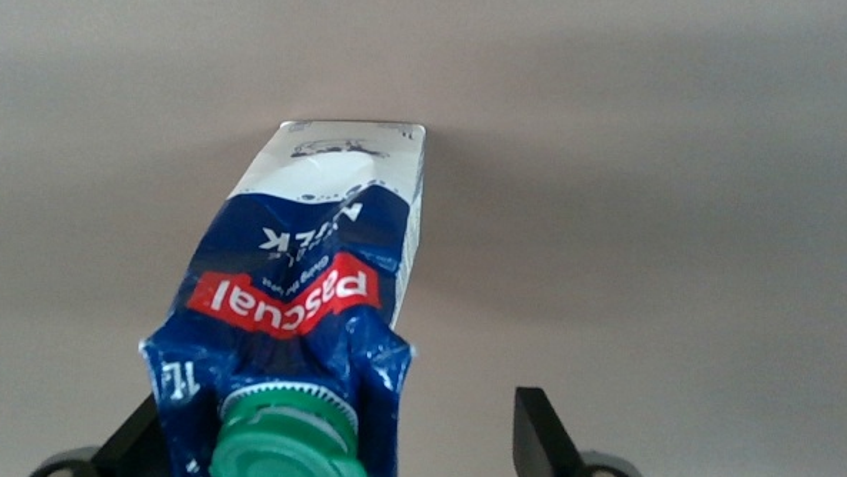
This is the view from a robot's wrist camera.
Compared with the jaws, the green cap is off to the left.
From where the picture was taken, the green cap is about 11 cm away.
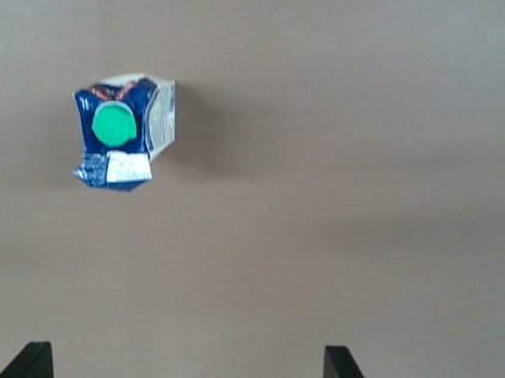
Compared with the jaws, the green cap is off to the left.
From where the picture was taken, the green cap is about 36 cm away.
